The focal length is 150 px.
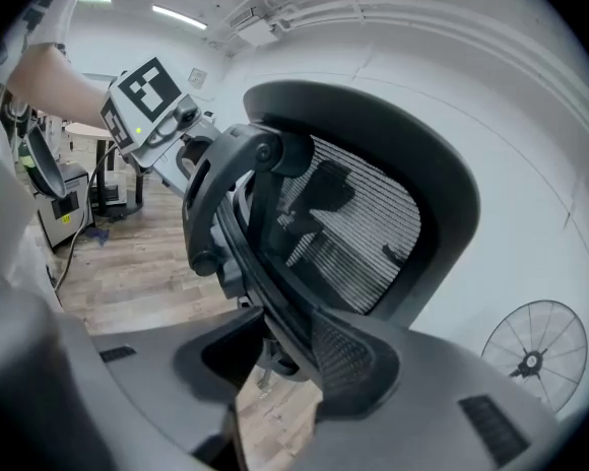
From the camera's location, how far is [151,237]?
975 millimetres

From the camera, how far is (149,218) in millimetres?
1081

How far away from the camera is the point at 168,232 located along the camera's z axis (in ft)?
3.641

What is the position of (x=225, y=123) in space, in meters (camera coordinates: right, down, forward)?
(-1.436, -2.371, 2.598)

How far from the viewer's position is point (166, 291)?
2.555ft

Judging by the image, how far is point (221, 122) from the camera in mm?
2694

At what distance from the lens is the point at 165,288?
2.581 feet

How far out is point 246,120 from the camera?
219.5 cm

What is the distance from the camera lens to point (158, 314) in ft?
2.155

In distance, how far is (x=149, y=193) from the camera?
1300 mm
